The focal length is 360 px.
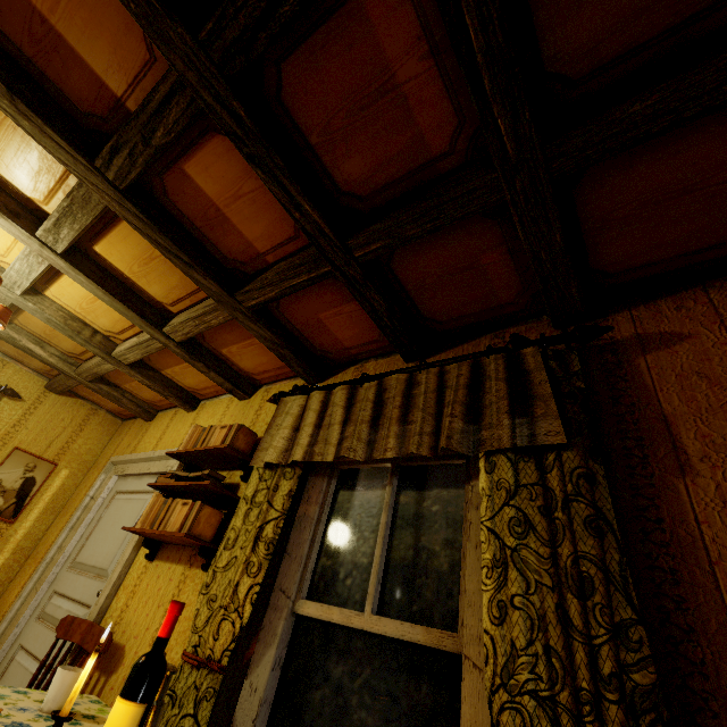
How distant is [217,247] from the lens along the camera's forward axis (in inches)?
80.6

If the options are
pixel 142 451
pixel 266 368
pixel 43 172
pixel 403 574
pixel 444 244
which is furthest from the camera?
pixel 142 451

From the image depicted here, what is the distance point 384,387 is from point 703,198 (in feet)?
4.92

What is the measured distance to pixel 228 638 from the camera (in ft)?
5.29

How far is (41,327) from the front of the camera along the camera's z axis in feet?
10.5

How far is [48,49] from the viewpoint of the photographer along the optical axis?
144cm

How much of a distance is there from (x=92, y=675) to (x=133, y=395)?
2.51 m

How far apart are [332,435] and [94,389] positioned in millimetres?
3136

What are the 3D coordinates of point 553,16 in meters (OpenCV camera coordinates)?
(0.56, -1.02, 1.07)

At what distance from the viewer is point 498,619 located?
3.64 ft

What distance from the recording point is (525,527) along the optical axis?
1.21 metres

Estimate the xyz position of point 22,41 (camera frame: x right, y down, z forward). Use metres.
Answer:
(-1.35, -1.27, 1.43)

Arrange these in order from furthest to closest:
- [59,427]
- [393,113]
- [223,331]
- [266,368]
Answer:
[59,427], [266,368], [223,331], [393,113]

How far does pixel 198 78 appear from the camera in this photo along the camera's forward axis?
129 centimetres

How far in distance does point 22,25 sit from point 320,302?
5.32ft

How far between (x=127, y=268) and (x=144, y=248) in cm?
29

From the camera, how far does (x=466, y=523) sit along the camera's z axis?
1516mm

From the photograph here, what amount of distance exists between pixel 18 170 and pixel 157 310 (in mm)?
1007

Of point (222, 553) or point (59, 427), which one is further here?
point (59, 427)

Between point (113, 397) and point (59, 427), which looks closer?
point (113, 397)

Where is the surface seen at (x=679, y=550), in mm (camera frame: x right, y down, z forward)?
(954, 563, 1096)

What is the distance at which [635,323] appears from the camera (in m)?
1.62

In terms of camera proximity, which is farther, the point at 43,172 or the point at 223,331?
the point at 223,331
